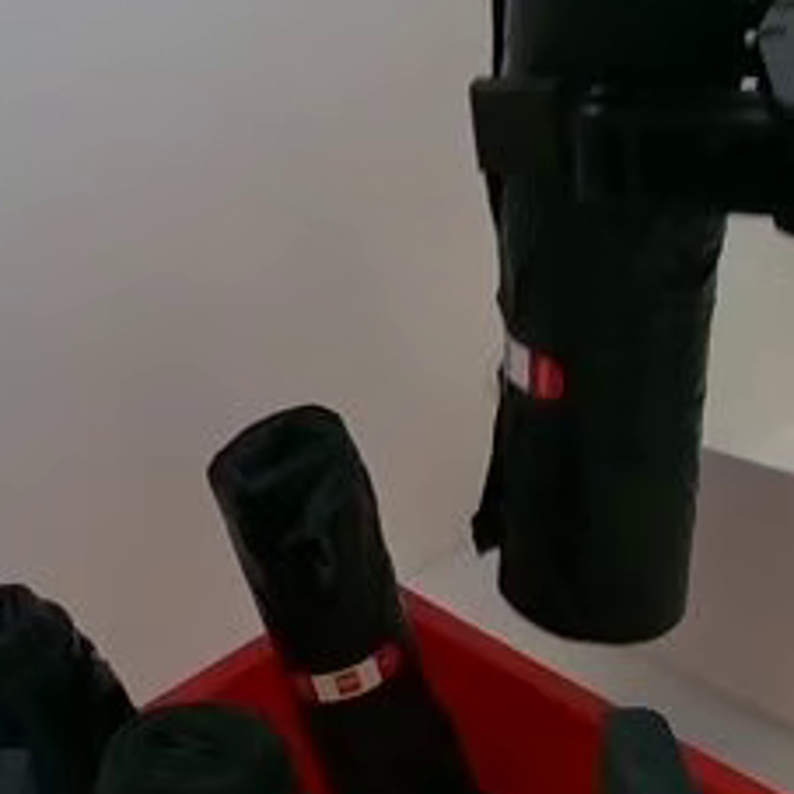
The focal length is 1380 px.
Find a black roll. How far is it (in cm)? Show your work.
Position in the image: (292, 480)
Edges: (287, 669), (408, 624)
Size in the image = sqrt((408 - 287)^2 + (669 - 624)^2) = 129 px
Physical size: about 4.0 cm
Distance = focal length * physical size / size in the image = 1380 * 4.0 / 129 = 42.8 cm
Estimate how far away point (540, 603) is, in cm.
31.8
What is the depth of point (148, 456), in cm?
56.2
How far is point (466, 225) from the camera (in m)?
0.617
